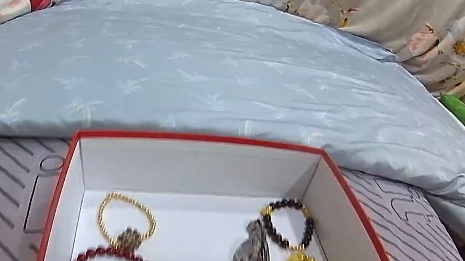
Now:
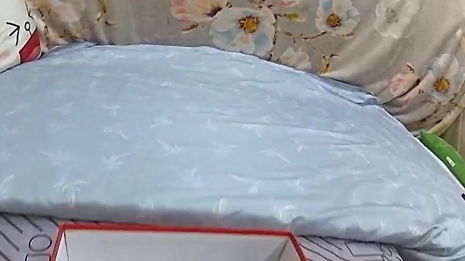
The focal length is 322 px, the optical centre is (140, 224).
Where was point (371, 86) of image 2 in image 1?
[390, 43]
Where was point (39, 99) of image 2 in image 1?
[51, 38]
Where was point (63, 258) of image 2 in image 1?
[77, 172]
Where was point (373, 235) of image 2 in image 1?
[401, 173]
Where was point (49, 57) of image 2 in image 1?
[61, 5]
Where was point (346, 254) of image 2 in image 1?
[376, 189]
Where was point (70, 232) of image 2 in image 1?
[86, 140]
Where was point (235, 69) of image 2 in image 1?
[252, 17]
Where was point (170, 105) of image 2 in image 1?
[188, 42]
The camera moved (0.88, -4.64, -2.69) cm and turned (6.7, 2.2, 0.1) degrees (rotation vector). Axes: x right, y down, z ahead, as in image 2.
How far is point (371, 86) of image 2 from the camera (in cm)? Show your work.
Same point in image 1: (390, 43)
Lens distortion: too large to triangulate
Depth by eye ≈ 88.4 cm
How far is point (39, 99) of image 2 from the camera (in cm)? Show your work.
Same point in image 1: (51, 38)
Lens distortion: too large to triangulate
Depth by eye ≈ 58.7 cm
